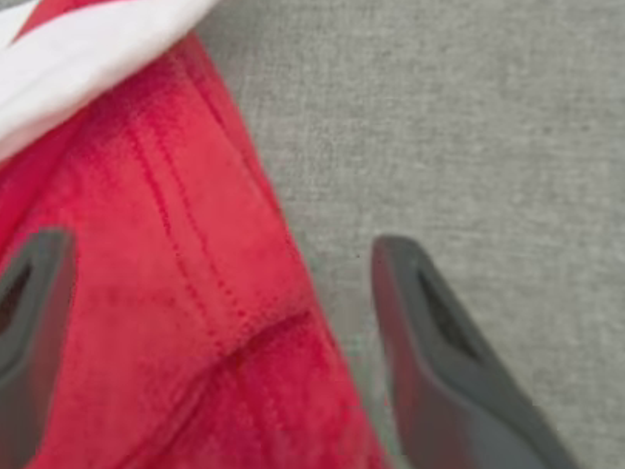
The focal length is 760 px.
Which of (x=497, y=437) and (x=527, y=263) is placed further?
(x=527, y=263)

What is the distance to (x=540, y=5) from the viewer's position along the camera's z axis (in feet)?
0.54

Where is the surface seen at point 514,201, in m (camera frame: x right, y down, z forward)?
(0.037, -0.006, 0.143)

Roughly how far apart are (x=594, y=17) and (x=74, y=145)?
110 millimetres

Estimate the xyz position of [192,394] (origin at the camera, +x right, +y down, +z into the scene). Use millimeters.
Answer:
(-20, 27, 128)

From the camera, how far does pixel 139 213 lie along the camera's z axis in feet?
0.46

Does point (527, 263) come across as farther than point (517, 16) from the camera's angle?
No

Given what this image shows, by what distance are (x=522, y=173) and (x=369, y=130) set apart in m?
0.03

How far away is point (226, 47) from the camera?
16.3cm

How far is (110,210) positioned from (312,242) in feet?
0.13

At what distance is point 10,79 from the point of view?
0.444ft

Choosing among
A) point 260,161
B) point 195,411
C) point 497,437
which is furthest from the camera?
point 260,161

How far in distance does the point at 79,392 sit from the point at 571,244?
0.09 meters

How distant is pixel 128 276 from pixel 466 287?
0.198ft

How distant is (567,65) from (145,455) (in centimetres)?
11.0

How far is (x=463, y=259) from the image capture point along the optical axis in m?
0.14

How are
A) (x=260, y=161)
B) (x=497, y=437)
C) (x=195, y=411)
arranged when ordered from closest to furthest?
(x=497, y=437)
(x=195, y=411)
(x=260, y=161)

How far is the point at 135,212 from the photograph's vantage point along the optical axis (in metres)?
0.14

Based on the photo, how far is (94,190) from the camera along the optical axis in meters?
0.14

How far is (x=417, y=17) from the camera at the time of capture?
6.46 inches

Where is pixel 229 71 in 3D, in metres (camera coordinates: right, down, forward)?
(-0.018, -0.035, 0.160)

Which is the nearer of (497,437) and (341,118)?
(497,437)

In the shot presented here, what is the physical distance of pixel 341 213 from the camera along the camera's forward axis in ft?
0.47
